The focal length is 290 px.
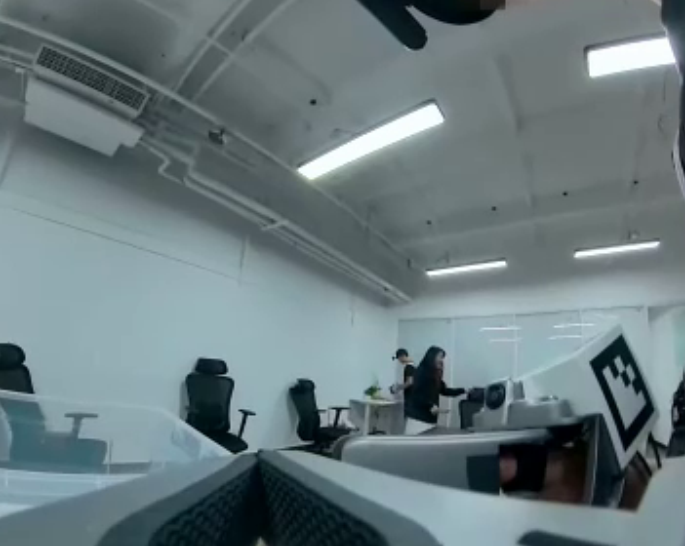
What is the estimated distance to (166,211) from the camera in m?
2.586

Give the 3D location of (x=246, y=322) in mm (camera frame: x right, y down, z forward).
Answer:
(-1071, 564, 3178)

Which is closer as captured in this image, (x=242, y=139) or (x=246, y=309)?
(x=242, y=139)

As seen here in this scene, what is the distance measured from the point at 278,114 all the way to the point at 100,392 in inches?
123.20

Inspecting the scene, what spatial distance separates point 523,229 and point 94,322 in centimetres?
593.8

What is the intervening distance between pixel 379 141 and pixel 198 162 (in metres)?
1.614

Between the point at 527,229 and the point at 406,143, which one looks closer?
the point at 406,143

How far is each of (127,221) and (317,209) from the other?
8.162 feet

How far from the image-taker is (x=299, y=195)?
382.1 centimetres

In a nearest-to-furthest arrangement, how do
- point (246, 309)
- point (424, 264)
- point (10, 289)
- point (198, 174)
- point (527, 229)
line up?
point (10, 289)
point (198, 174)
point (246, 309)
point (527, 229)
point (424, 264)

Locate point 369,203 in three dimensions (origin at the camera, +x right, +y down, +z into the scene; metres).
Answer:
(0.431, -1.054, 4.594)

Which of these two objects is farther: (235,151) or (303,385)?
(303,385)

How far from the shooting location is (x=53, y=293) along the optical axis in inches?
62.67

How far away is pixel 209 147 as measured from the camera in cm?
250.6

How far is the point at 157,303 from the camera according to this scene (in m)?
2.349

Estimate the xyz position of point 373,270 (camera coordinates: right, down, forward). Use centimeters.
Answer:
(53.2, -5.1, 513.5)

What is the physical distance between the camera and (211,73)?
205.8 centimetres

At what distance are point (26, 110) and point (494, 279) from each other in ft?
21.712

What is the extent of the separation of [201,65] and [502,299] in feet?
17.896

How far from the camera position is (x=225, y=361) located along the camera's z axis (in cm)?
272.8

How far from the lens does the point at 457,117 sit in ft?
9.672

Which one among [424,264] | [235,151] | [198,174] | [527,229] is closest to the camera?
[198,174]

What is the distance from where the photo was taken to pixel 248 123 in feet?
9.325
